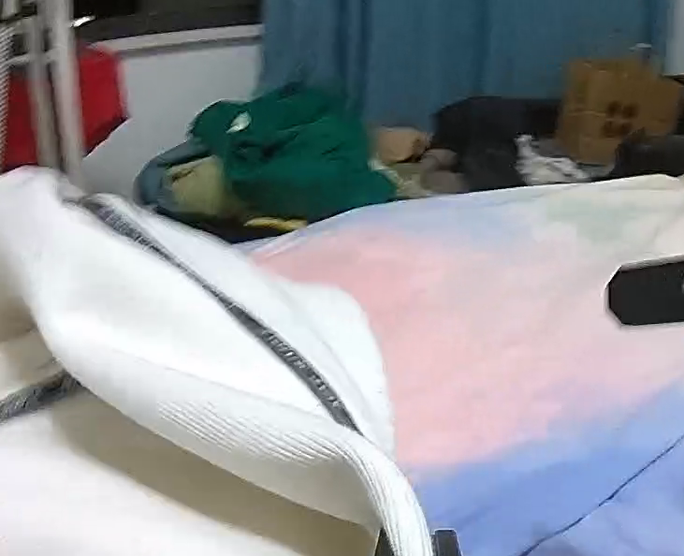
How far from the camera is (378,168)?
156.2cm

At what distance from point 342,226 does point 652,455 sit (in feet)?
1.212

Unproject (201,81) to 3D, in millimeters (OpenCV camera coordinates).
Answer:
(-358, -499, 1704)

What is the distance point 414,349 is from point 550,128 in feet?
5.453

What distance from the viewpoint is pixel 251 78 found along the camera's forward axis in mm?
1745

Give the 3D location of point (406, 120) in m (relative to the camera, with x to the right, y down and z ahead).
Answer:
(0.166, -0.425, 1.846)

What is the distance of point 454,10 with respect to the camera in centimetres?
181.0

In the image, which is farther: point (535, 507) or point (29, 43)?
point (29, 43)

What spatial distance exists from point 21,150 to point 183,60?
581 mm

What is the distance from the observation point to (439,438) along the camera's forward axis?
363 millimetres

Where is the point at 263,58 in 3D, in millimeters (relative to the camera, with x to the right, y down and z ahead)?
(-204, -554, 1701)

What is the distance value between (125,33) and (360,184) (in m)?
0.764

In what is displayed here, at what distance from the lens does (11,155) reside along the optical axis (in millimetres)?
1220

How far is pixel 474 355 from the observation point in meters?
0.449

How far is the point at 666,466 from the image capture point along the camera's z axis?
33.2cm

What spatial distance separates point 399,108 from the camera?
183.5 centimetres

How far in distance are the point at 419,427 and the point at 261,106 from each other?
1.207 metres

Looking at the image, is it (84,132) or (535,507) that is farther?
(84,132)

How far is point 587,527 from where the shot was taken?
0.301 m

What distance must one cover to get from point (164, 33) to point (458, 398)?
4.962 ft
